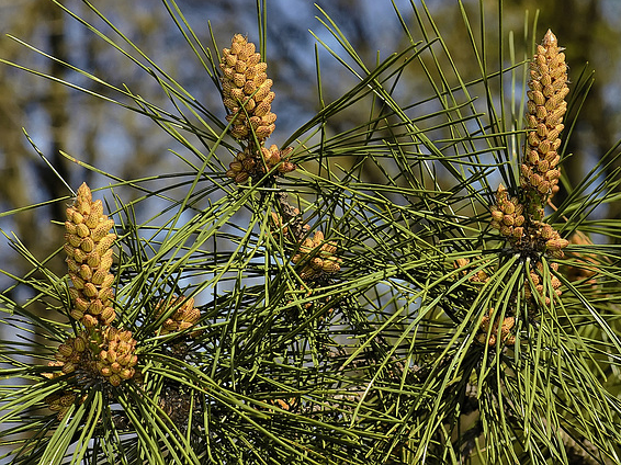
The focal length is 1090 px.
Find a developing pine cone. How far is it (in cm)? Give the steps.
Pixel: (544, 122)
Endpoints: (538, 218), (551, 32)
Apparent size = √((551 − 538)² + (218 − 32)²) = 186 px
True size ≈ 8.8 cm
Distance = focal length × true size / apparent size = 1090 × 8.8 / 186 = 51.6 cm
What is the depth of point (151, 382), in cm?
47.4
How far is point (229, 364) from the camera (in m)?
0.49
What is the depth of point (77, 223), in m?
0.44
